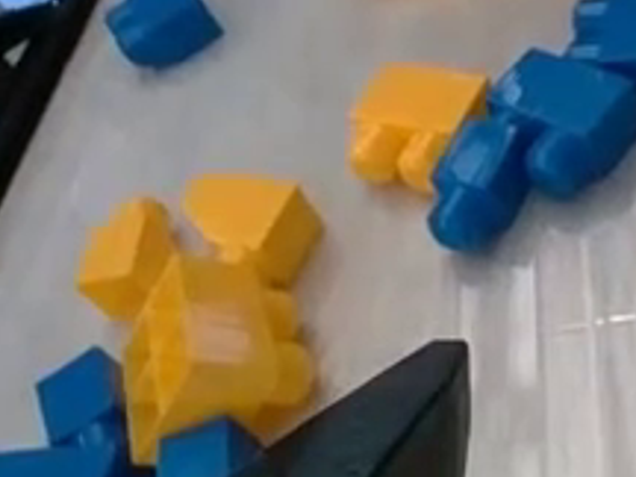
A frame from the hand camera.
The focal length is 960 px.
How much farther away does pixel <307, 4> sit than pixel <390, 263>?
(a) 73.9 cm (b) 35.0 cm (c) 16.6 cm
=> c
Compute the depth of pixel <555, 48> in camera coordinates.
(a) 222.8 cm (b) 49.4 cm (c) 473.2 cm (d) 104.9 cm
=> b
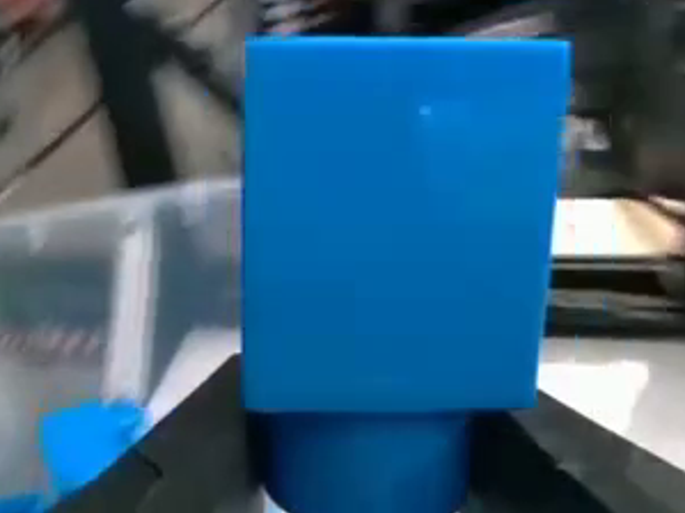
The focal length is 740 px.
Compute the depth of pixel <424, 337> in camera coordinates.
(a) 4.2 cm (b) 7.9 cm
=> b
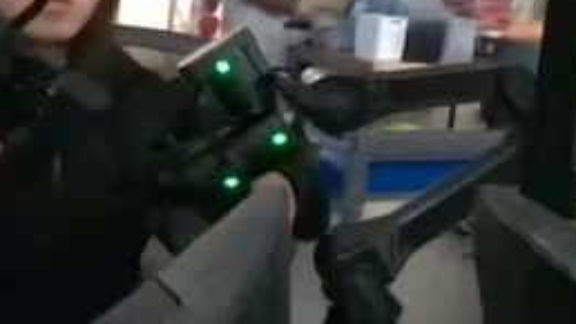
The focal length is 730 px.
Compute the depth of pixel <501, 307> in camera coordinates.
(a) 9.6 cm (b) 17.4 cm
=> a
